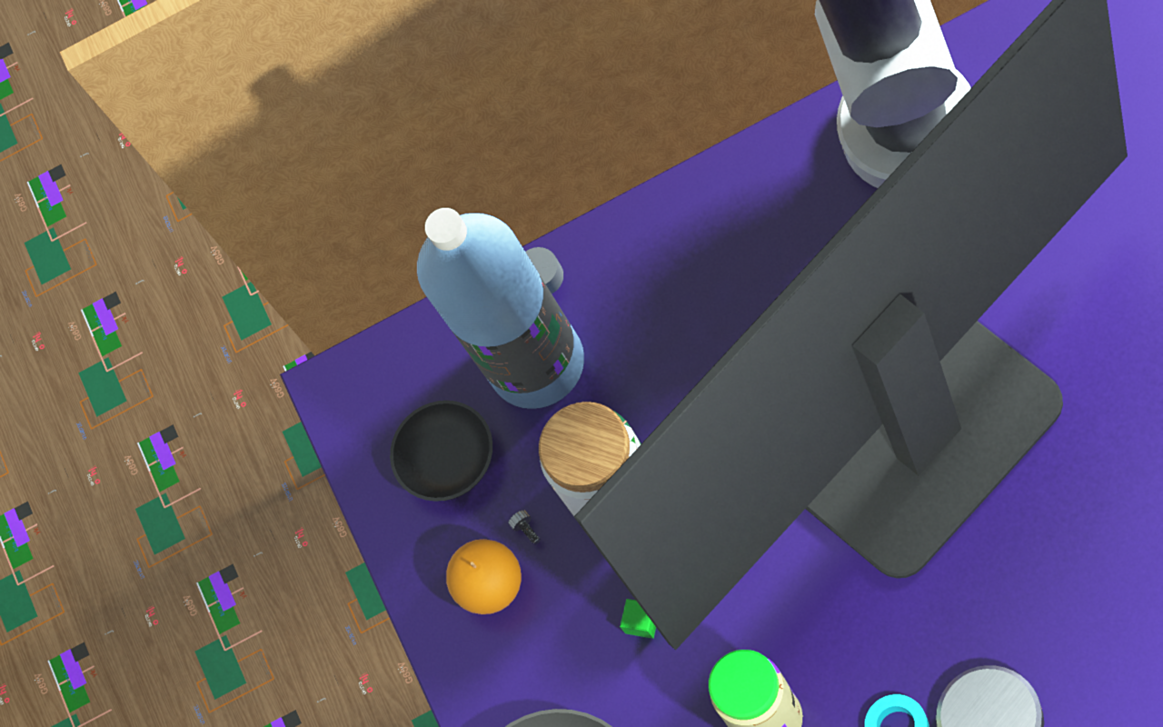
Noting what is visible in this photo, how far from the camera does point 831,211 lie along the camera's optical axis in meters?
2.63

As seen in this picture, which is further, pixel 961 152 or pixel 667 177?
pixel 667 177

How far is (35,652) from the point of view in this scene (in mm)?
3369

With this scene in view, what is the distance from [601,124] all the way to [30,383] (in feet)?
2.95

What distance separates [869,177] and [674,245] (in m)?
0.18

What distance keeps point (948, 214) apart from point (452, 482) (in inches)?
22.55

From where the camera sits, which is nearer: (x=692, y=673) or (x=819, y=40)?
(x=692, y=673)

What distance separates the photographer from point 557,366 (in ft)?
8.46

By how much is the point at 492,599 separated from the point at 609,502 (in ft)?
1.40

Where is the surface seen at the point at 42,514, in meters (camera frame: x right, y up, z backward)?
(-0.621, -0.174, -3.428)

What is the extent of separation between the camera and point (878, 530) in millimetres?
2511

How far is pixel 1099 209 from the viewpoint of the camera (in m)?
2.58

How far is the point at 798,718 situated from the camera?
245.4cm

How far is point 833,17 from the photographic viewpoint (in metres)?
2.38

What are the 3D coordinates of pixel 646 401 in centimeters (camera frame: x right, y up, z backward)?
(5.7, -3.3, -261.0)

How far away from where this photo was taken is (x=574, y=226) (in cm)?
268.5

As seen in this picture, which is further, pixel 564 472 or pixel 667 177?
pixel 667 177

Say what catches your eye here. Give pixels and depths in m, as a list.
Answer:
- jar [752, 692]: 2.366 m
- bowl [441, 451]: 2.633 m
